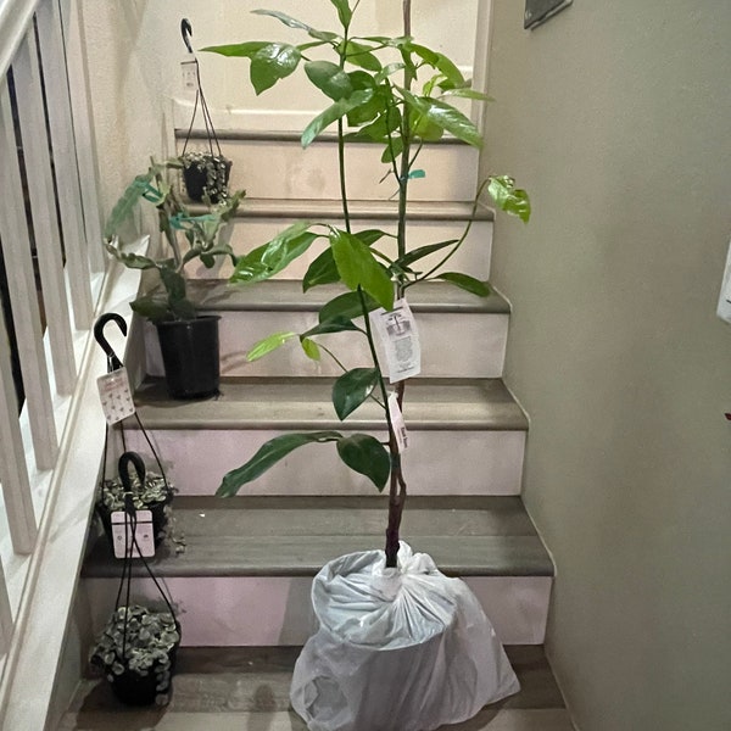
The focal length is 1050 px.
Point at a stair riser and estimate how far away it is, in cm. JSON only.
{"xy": [293, 606], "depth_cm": 224.1}
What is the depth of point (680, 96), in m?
1.72
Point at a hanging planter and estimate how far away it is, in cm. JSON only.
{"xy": [207, 158], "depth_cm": 286.5}
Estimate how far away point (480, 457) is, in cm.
244.9
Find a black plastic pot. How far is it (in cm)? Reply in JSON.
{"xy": [190, 356], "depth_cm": 244.2}
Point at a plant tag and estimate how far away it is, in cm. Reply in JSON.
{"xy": [399, 340], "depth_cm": 187.6}
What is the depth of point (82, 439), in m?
2.25
